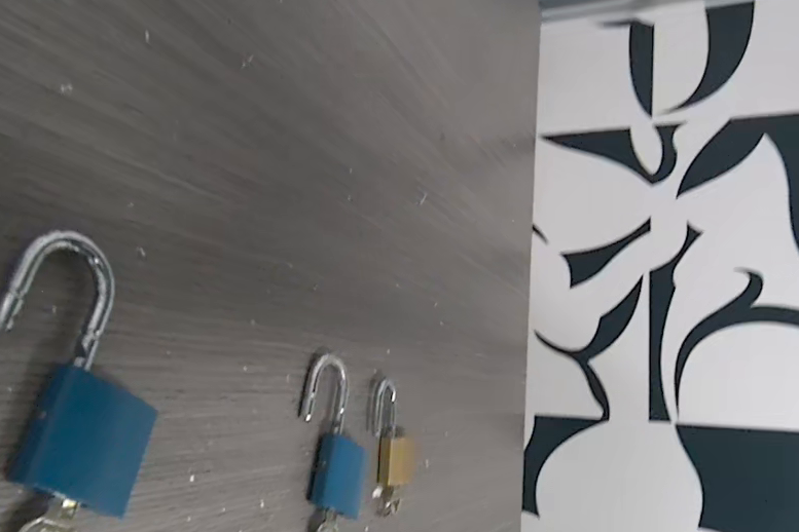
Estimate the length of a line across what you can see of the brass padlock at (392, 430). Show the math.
True size ≈ 7.9 cm
Edges: (391, 381), (396, 511)
Size in pixels = sqrt((396 - 391)^2 + (511 - 381)^2) = 130 px
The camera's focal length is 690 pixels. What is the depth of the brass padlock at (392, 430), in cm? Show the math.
Distance from the camera = focal length * true size / size in pixels = 690 * 7.9 / 130 = 41.9 cm
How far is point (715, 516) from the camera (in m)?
0.754
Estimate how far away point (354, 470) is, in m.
0.367
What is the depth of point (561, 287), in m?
0.839
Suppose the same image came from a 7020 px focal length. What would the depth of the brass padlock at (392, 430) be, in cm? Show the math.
Distance from the camera = focal length * true size / size in pixels = 7020 * 7.9 / 130 = 426.6 cm
